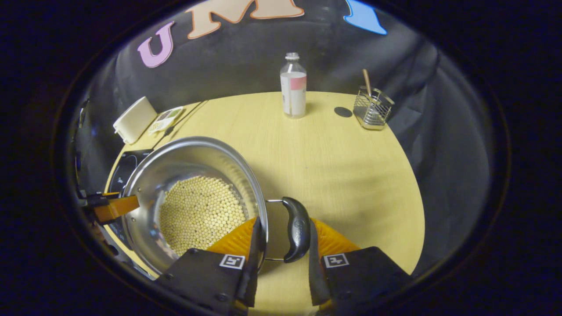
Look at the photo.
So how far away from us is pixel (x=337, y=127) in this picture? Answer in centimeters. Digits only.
33.6
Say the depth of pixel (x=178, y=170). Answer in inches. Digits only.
8.4
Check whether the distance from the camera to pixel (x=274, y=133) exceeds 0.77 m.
No.
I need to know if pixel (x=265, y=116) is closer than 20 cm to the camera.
No.
